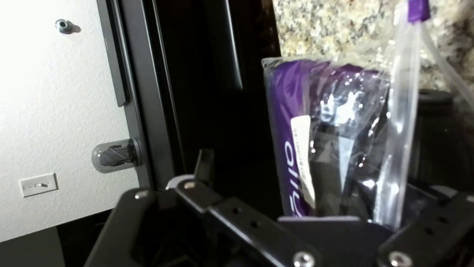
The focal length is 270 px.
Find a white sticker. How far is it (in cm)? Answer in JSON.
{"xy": [300, 121], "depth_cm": 16.4}
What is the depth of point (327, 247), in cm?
8.4
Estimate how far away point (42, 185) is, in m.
1.087
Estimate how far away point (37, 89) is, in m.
1.085
